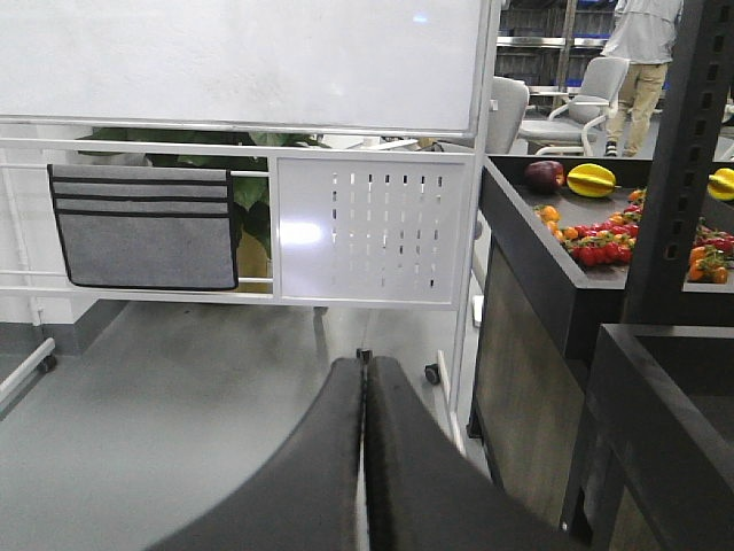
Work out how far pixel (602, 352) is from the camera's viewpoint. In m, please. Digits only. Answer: 0.599
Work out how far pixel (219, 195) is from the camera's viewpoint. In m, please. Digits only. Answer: 1.273
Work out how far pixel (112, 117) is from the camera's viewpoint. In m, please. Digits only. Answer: 1.229
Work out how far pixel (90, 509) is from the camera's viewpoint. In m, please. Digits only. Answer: 1.290
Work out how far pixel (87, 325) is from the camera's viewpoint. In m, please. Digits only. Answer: 1.918
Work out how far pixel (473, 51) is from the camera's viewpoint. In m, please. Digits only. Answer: 1.173
